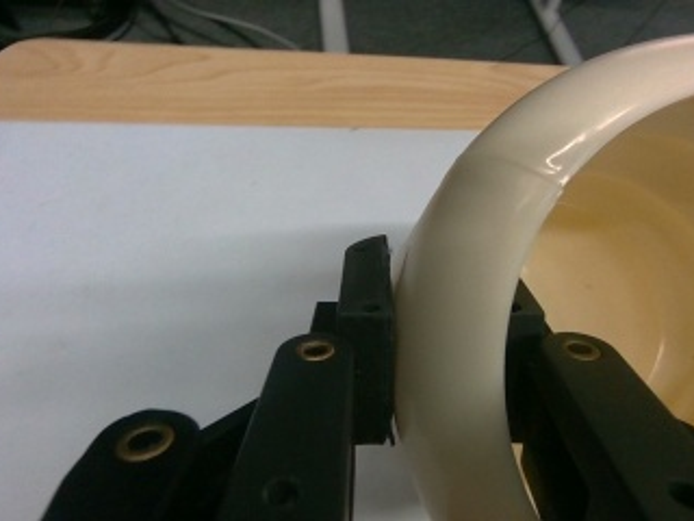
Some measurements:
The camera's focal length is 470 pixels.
Query: distance from the surface at (419, 27) to the surface at (61, 179)? Reply in plain English.
Result: Roughly 1450 mm.
Query: distance from the surface at (53, 29) to the surface at (356, 29)? Reply in plain English.
Result: Roughly 788 mm.
Query: distance from the surface at (558, 142) to the surface at (608, 205)? Reply in plain English.
Result: Roughly 68 mm.
Query: Compute the depth difference, the surface at (356, 29) minus the surface at (61, 179). Reply in plain English.
Result: Approximately 1185 mm.
Query: 700 mm — is the surface at (419, 27) closer than that to the camera? (yes/no)
Result: No
Query: Tell me the distance from the viewpoint to the surface at (608, 205). Reply in plain English.
Result: Somewhere near 125 mm.
Query: Is the surface at (558, 142) nearer to the camera than the surface at (53, 29), or the other way round? Reply in plain English.
Result: The surface at (558, 142), by the look of it.
